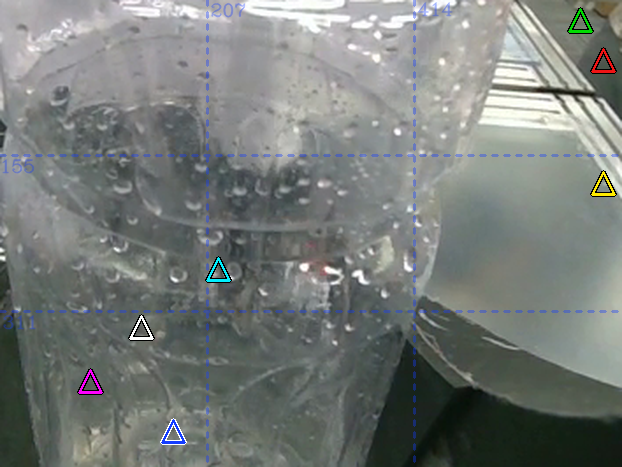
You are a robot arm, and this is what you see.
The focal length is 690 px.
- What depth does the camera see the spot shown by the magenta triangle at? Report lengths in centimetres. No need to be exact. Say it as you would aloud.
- Nine centimetres.
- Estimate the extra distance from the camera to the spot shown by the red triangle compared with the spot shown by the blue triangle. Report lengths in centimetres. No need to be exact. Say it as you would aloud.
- One hundred twenty centimetres.
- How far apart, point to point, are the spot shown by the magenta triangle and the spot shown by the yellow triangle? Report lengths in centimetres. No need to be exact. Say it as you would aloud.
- Ninety centimetres.
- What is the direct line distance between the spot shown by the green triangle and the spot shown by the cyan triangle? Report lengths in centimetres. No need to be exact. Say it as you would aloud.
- One hundred forty-four centimetres.
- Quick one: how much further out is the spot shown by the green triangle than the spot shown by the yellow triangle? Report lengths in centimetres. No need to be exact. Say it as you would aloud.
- Forty-seven centimetres.
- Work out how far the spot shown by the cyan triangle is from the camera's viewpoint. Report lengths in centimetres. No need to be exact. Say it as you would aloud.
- Eight centimetres.
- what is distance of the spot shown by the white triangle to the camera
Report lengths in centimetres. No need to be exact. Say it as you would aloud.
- Nine centimetres.
